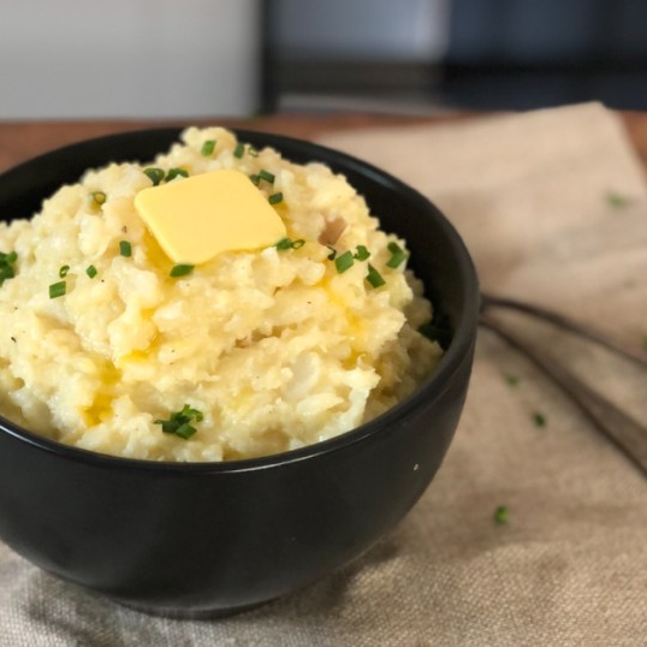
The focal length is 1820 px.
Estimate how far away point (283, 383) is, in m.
0.426
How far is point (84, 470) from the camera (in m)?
0.412
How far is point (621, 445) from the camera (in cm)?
54.5
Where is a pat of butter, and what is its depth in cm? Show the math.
Position in the image: (209, 215)
Endpoints: (137, 212), (280, 218)
Size in pixels = sqrt((280 - 137)^2 + (218 - 212)^2) = 143 px
Physical size ≈ 3.5 cm
Distance = focal length * physical size / size in pixels = 1820 * 3.5 / 143 = 44.5 cm
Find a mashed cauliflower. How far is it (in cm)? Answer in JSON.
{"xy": [188, 325], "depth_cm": 42.3}
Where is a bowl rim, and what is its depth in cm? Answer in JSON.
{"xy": [202, 467], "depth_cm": 40.9}
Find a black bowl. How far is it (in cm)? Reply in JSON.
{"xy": [197, 503], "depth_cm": 41.5}
